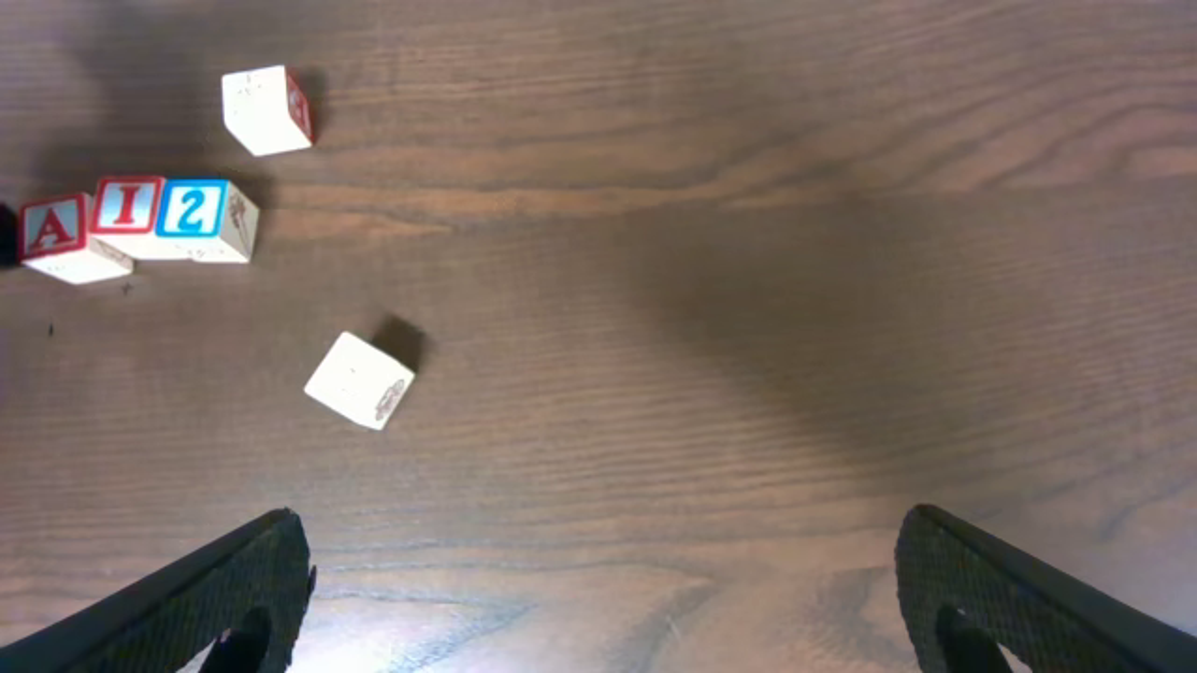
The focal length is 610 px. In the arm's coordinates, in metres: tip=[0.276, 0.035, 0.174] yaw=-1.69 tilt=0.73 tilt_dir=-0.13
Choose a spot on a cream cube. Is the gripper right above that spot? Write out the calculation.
Cream cube: pixel (60, 249)
Going straight down, the gripper lands at: (587, 533)
Offset right in the picture: about -0.237 m
Offset up in the picture: about 0.119 m
Picture right, in the arm's axes = (cos(yaw), sin(yaw)) = (cos(-1.69), sin(-1.69)) = (-0.119, -0.993)
Picture up, in the arm's axes = (-sin(yaw), cos(yaw)) = (0.993, -0.119)
Move = offset right * picture right + offset up * picture up = -0.237 * (-0.119, -0.993) + 0.119 * (0.993, -0.119) = (0.146, 0.221) m
New position = tip + move = (0.276, 0.035) + (0.146, 0.221) = (0.422, 0.256) m
Distance to move = sqrt(0.146^2 + 0.221^2) = 0.265 m
Lined up (within 0.02 m)? 0.265 >= 0.02, so no
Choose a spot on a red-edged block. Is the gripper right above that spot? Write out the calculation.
Red-edged block: pixel (122, 221)
Going straight down, the gripper lands at: (587, 533)
Offset right in the picture: about -0.211 m
Offset up in the picture: about 0.132 m
Picture right, in the arm's axes = (cos(yaw), sin(yaw)) = (cos(-1.69), sin(-1.69)) = (-0.119, -0.993)
Picture up, in the arm's axes = (-sin(yaw), cos(yaw)) = (0.993, -0.119)
Move = offset right * picture right + offset up * picture up = -0.211 * (-0.119, -0.993) + 0.132 * (0.993, -0.119) = (0.156, 0.194) m
New position = tip + move = (0.276, 0.035) + (0.156, 0.194) = (0.432, 0.229) m
Distance to move = sqrt(0.156^2 + 0.194^2) = 0.249 m
Lined up (within 0.02 m)? 0.249 >= 0.02, so no
